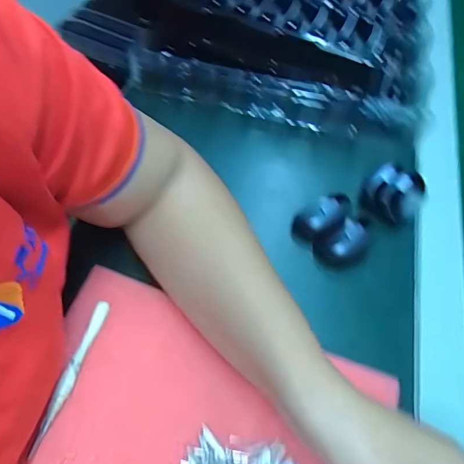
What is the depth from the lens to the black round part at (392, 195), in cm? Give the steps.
Opposite edges: (363, 183), (419, 206)
True size parallel to the image plane ≈ 6.0 cm
Apparent size = sqrt((419 - 363)^2 + (206 - 183)^2) = 61 px
Focal length ≈ 410 px
Distance from the camera = focal length * true size / apparent size = 410 * 6.0 / 61 = 40.3 cm
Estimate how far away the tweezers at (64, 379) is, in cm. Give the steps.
Opposite edges: (104, 301), (32, 455)
True size parallel to the image plane ≈ 12.6 cm
Apparent size = sqrt((104 - 32)^2 + (455 - 301)^2) = 170 px
Distance from the camera = focal length * true size / apparent size = 410 * 12.6 / 170 = 30.4 cm
